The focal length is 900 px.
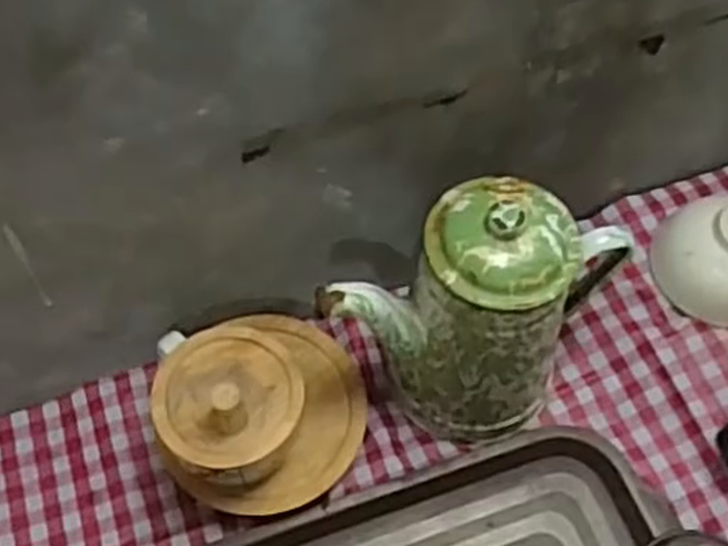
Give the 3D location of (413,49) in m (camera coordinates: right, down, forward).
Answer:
(0.029, -0.129, 0.520)

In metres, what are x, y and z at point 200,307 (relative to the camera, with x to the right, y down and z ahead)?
(-0.122, 0.026, 0.669)

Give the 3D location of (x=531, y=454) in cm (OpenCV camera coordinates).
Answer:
(12.7, 13.8, 68.6)

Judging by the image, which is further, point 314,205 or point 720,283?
point 720,283

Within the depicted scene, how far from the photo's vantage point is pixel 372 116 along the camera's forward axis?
0.561m

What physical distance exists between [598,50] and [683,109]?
0.130m

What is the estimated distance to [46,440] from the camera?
0.681 metres

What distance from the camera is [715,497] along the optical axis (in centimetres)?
65.7

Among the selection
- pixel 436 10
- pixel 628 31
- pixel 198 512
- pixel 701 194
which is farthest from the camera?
pixel 701 194

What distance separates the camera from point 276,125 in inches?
21.03

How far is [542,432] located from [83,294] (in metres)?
0.345

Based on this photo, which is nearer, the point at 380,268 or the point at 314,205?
the point at 314,205

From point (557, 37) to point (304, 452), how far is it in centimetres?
33.1

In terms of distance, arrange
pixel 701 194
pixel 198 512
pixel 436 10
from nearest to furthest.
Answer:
pixel 436 10
pixel 198 512
pixel 701 194

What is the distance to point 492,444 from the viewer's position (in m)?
0.680

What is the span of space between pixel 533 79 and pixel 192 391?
30.2cm

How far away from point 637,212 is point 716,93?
115 mm

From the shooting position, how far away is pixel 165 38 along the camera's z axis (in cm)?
44.9

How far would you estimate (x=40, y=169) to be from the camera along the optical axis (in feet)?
1.614

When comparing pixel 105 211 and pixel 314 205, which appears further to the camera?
pixel 314 205

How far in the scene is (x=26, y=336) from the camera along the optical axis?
632 mm

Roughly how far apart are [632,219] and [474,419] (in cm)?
22.4

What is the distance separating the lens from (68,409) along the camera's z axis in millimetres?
692
